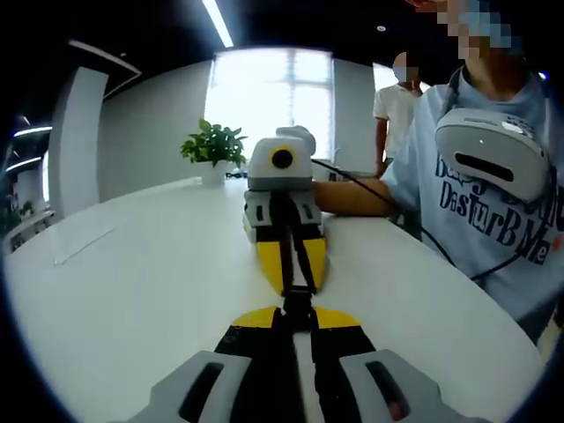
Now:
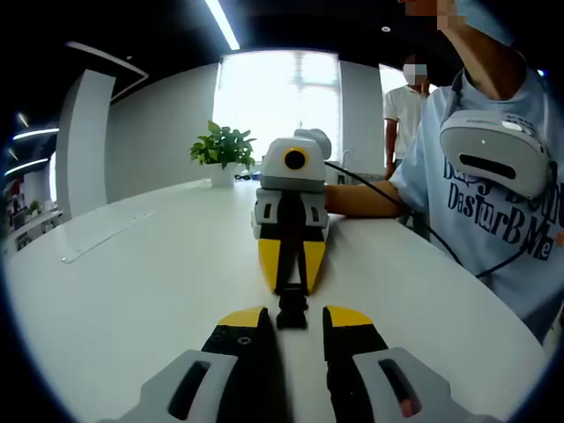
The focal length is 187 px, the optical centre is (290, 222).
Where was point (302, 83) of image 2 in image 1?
[295, 81]
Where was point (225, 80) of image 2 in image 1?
[218, 78]
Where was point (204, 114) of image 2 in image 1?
[195, 111]
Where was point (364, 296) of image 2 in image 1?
[354, 300]
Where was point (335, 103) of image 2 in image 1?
[327, 101]
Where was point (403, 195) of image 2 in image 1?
[394, 193]
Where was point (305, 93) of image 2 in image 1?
[297, 91]
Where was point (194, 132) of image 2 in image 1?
[185, 130]
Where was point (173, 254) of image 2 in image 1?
[160, 255]
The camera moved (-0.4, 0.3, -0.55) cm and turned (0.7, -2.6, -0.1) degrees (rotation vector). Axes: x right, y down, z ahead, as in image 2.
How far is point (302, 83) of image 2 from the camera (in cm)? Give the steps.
Same point in image 1: (295, 81)
Lens distortion: too large to triangulate
Estimated depth ≈ 207.5 cm
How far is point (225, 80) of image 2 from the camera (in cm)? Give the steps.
Same point in image 1: (218, 78)
Lens distortion: too large to triangulate
Estimated depth ≈ 202.5 cm
